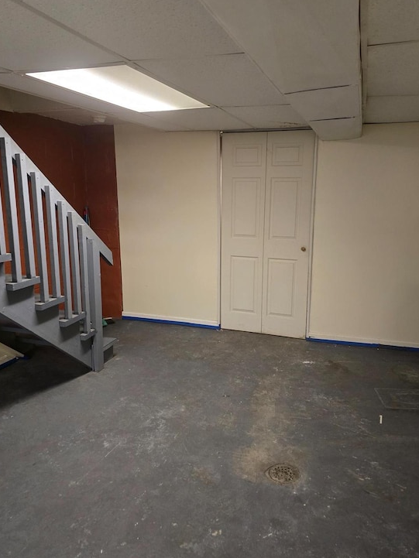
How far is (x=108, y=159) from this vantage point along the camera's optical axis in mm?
4624

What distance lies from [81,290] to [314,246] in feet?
7.88

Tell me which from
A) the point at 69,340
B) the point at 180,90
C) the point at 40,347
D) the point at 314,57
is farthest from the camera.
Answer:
the point at 40,347

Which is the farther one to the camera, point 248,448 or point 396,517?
point 248,448

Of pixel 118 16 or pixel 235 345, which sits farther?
pixel 235 345

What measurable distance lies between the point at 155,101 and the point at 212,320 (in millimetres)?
2553

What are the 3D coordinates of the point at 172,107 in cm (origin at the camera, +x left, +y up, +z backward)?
(29, 136, -302)

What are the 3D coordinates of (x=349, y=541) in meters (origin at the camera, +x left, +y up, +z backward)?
(-0.66, -1.23, -1.82)

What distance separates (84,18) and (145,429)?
2.37 metres

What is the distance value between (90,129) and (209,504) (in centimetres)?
418

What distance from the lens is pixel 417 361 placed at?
3718mm

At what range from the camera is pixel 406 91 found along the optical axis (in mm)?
2376

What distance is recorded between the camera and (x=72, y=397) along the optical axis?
10.2ft

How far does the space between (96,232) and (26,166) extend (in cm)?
231

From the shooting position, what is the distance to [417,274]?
12.6 feet

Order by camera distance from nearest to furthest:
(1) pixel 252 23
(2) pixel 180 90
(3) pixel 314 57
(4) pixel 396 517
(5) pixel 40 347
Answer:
1. (1) pixel 252 23
2. (3) pixel 314 57
3. (4) pixel 396 517
4. (2) pixel 180 90
5. (5) pixel 40 347

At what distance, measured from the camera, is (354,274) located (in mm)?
4024

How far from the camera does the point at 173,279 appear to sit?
470 cm

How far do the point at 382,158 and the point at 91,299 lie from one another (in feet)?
10.1

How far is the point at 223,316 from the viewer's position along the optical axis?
460 centimetres

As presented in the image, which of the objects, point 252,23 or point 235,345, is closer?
point 252,23

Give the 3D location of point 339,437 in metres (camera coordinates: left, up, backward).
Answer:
(-0.87, -1.06, -2.59)

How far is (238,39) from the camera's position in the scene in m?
1.41
